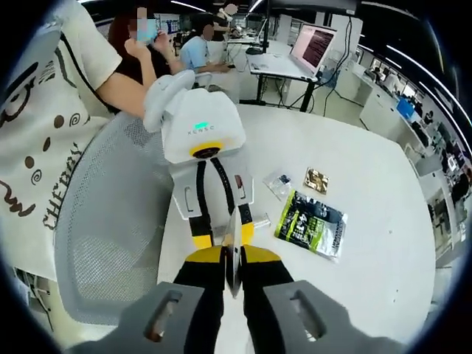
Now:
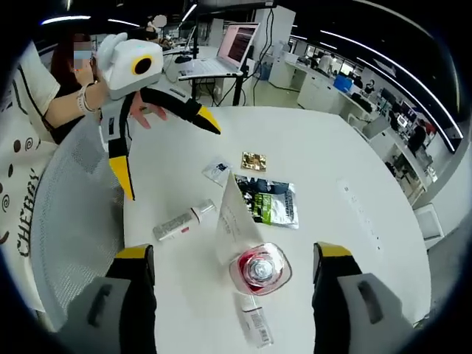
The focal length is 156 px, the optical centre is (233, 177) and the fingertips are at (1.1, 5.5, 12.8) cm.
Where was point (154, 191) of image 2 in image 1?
[210, 189]
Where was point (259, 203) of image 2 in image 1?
[311, 228]
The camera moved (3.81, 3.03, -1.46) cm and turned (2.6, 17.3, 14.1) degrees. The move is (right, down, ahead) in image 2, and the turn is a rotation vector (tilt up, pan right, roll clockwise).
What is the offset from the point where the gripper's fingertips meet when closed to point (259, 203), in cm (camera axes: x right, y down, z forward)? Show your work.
In image 1: (311, 228)
Lens distortion: too large to triangulate
Depth by eye ≈ 32.3 cm
Right of the camera = (x - centre x) × depth / focal length = (259 - 233) × 32.3 / 156 = 5.4 cm
Down from the camera = (y - centre y) × depth / focal length = (203 - 177) × 32.3 / 156 = 5.4 cm
Offset = (right, down, depth) - fingertips = (5.4, 5.4, 32.3) - (1.1, 5.5, 12.8) = (4.3, -0.1, 19.5) cm
Between the fingers? no
